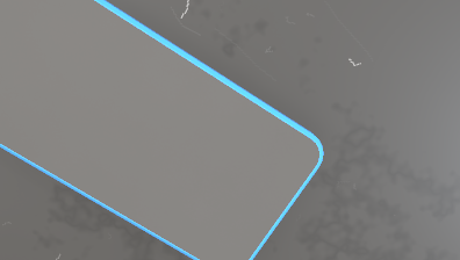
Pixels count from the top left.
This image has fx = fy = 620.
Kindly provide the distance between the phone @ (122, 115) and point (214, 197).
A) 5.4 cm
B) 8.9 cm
A
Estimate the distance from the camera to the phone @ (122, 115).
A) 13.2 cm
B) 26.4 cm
B
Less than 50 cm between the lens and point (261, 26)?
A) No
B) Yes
B
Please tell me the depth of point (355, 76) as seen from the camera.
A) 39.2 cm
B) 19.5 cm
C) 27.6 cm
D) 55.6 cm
C
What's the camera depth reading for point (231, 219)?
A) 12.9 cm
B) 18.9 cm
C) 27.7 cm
C
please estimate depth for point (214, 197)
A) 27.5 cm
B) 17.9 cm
A
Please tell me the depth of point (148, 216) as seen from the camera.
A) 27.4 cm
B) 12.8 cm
A
